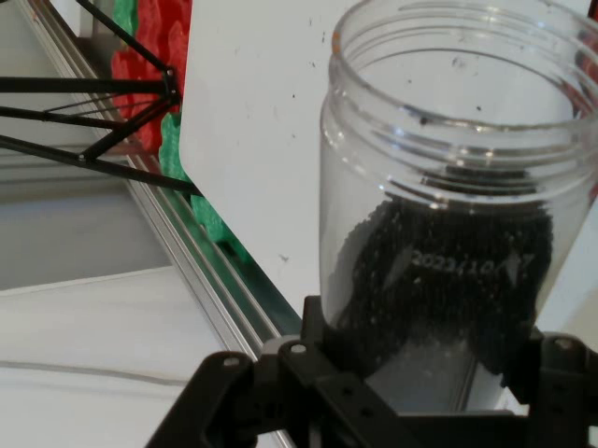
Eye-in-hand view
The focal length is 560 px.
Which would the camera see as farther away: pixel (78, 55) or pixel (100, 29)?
Pixel (78, 55)

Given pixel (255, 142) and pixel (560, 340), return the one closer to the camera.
Pixel (560, 340)

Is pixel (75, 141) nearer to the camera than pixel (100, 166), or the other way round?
Pixel (100, 166)

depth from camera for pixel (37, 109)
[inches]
45.9 in

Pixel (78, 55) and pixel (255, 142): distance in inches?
42.0 in

